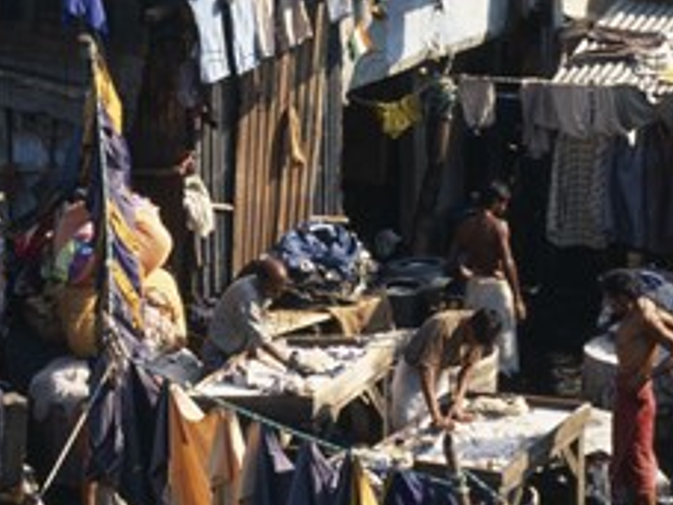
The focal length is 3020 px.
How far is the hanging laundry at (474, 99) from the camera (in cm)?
2134.4
